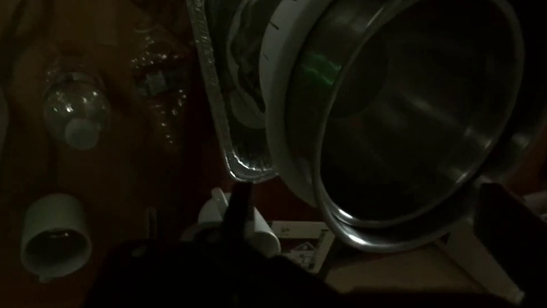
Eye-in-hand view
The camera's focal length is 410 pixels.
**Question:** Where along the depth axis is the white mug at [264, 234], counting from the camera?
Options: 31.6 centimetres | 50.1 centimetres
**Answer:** 50.1 centimetres

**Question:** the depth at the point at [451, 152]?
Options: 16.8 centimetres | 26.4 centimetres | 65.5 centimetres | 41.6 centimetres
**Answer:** 41.6 centimetres

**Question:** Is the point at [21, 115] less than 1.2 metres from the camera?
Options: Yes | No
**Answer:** Yes

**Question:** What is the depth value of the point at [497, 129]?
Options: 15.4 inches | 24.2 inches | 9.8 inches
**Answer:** 15.4 inches

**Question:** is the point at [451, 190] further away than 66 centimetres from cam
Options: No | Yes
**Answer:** No

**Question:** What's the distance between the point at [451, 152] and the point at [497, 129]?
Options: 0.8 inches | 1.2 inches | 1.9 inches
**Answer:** 1.9 inches

